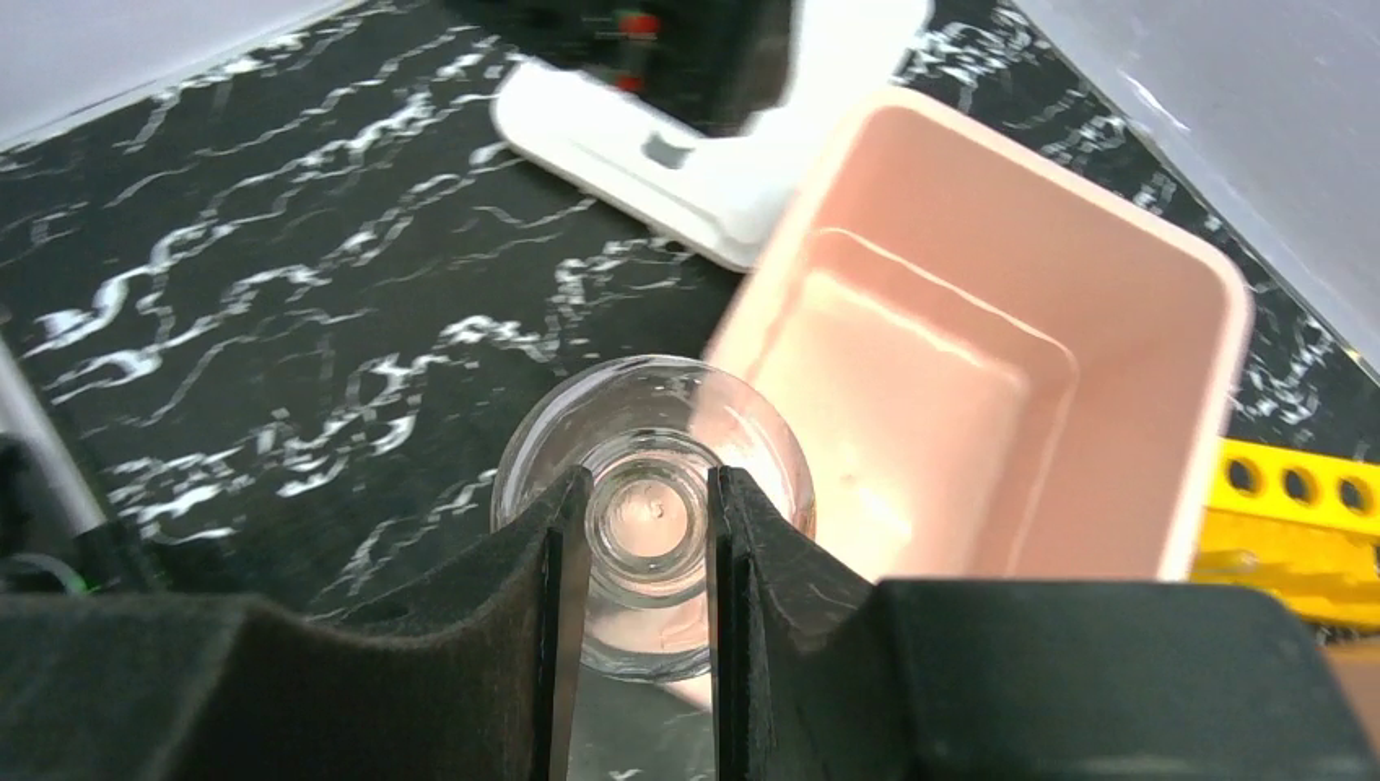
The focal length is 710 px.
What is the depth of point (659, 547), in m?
0.15
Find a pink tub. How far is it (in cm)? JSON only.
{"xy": [993, 163], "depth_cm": 33.9}
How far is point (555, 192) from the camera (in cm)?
45.9
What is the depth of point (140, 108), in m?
0.44
